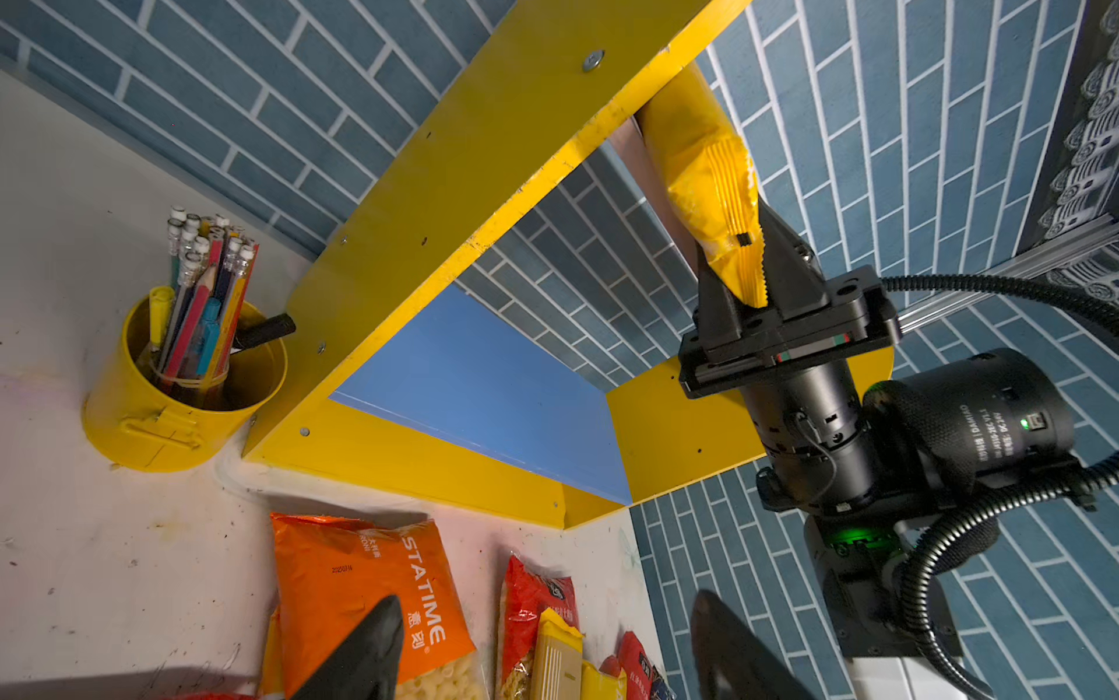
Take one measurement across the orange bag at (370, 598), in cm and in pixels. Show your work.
Physical size ≈ 15.7 cm
Edges: (280, 605), (455, 592)
Size in the image = √((455 − 280)² + (605 − 592)²) = 175 px
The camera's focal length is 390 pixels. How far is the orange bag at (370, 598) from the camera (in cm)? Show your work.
Distance from the camera = focal length × physical size / size in the image = 390 × 15.7 / 175 = 35.0 cm
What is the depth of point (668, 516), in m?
0.948
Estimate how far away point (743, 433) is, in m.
0.565
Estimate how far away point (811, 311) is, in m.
0.173
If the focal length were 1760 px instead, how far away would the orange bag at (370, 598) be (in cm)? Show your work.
Distance from the camera = focal length × physical size / size in the image = 1760 × 15.7 / 175 = 157.9 cm
